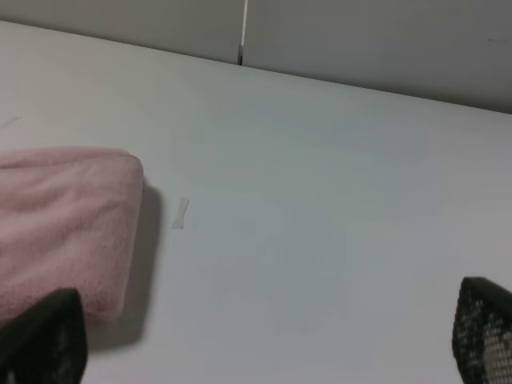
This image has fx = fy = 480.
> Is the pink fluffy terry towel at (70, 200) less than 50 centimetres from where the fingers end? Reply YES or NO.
YES
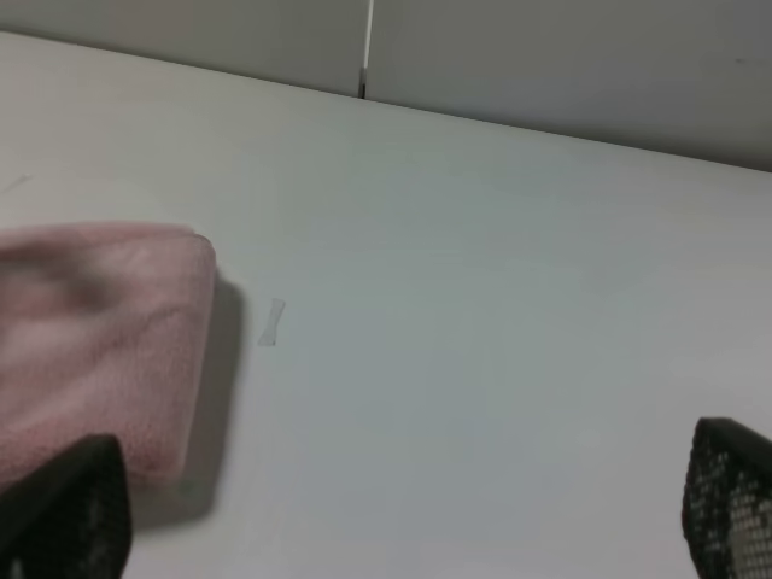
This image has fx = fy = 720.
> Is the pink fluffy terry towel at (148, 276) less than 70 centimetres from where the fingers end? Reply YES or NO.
YES
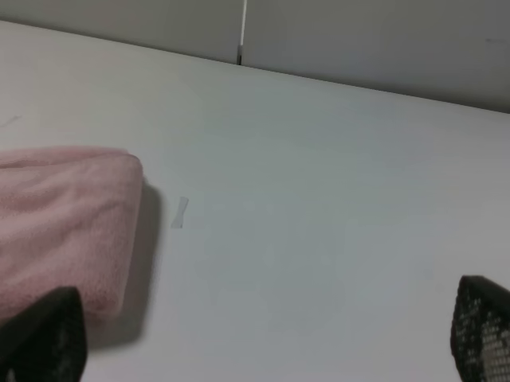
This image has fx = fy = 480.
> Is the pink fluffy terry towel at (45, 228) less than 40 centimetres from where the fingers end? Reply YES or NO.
YES
